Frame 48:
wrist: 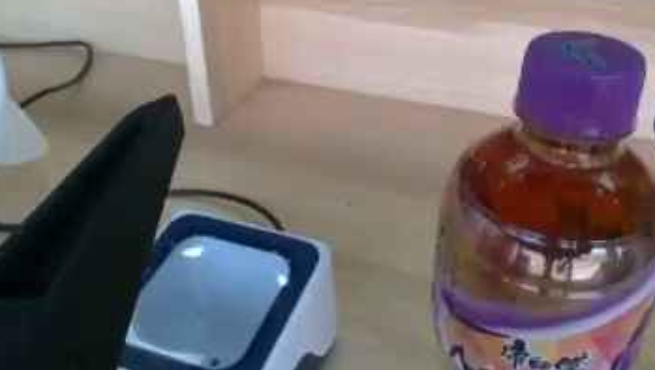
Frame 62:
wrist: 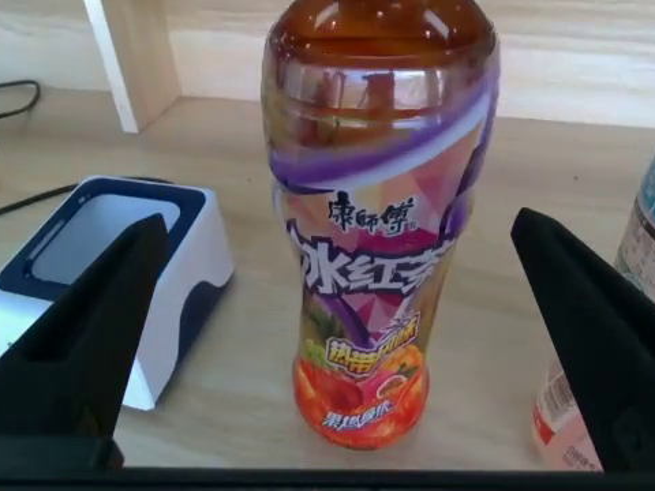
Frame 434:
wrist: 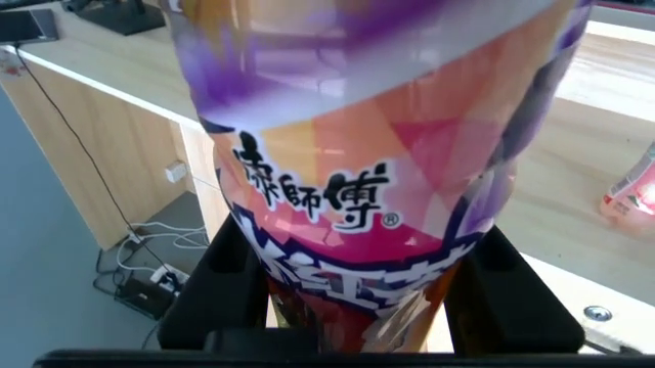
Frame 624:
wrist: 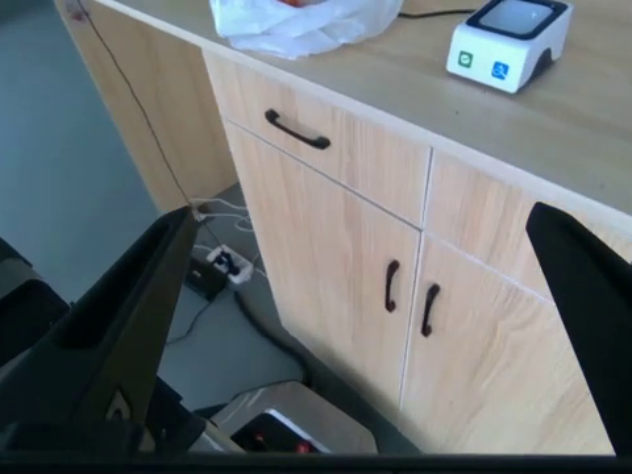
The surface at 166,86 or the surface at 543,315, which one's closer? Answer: It looks like the surface at 543,315 is nearer.
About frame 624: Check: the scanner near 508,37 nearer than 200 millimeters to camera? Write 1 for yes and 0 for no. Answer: 0
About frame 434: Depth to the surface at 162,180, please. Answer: It's about 1473 millimeters away.
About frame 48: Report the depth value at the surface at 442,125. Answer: The camera is 455 millimeters from the surface at 442,125.
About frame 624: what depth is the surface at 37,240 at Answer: Close to 1722 millimeters.
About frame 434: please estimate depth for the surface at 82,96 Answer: Roughly 1074 millimeters from the viewpoint.
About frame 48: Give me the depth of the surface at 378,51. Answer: Somewhere near 465 millimeters.
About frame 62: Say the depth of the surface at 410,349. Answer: The camera is 169 millimeters from the surface at 410,349.
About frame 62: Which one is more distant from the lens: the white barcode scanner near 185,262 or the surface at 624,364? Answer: That's the white barcode scanner near 185,262.
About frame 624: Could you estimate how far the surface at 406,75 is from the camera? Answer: Roughly 472 millimeters.
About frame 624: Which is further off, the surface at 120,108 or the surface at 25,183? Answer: Probably the surface at 25,183.
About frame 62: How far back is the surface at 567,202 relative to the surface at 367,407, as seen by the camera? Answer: 124 millimeters behind.
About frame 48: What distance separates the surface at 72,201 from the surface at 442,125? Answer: Around 384 millimeters.
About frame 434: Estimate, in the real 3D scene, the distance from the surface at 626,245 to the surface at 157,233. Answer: Roughly 1540 millimeters in a straight line.
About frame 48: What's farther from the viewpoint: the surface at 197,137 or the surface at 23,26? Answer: I'd go with the surface at 23,26.
